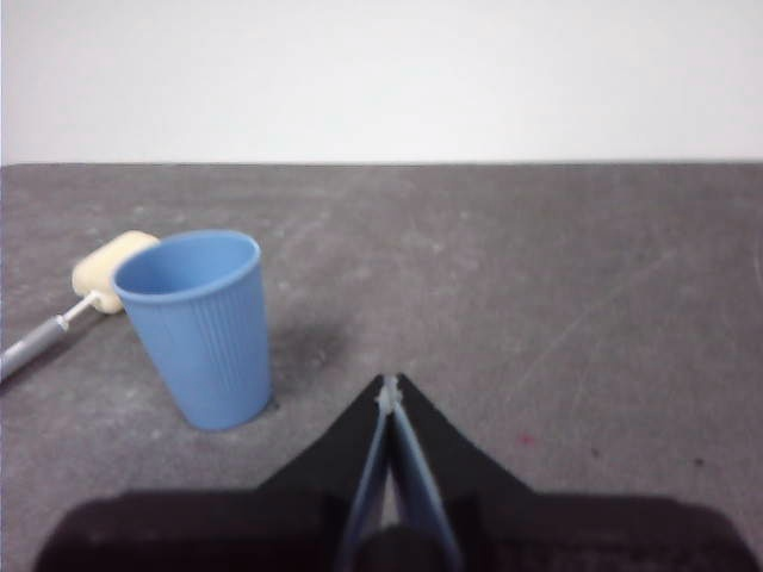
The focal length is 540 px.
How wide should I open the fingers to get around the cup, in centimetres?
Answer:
~6.5 centimetres
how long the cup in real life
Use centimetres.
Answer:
~11.9 centimetres
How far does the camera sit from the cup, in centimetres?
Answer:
~26.3 centimetres
